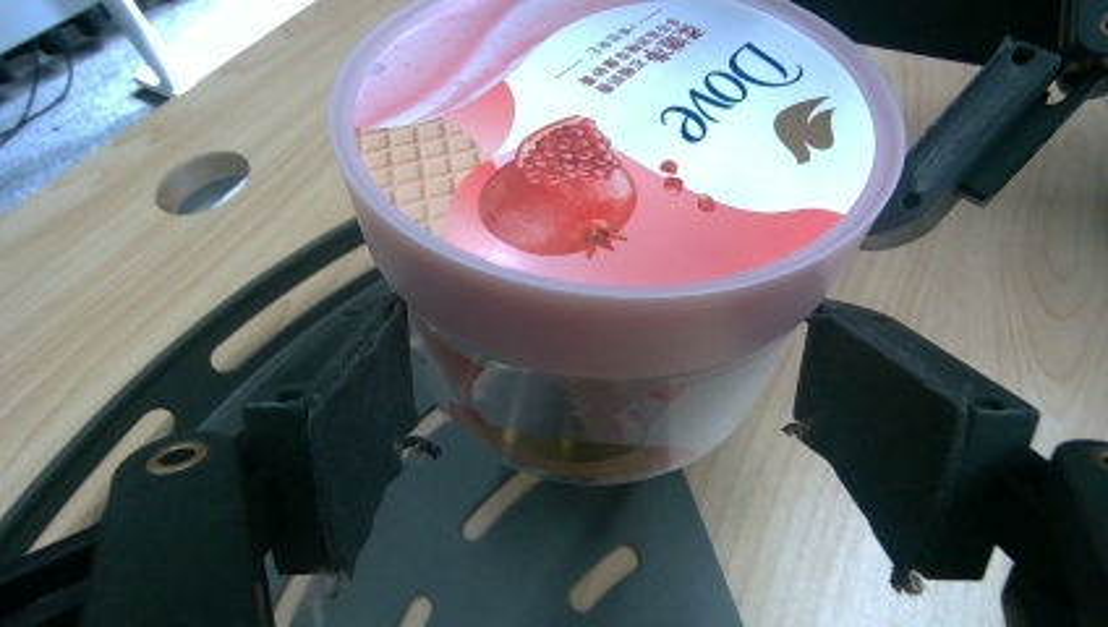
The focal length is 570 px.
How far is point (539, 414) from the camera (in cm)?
10.6
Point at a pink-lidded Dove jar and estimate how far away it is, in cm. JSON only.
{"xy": [620, 160], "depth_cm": 7.9}
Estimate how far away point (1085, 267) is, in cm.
22.6
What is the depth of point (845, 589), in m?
0.17
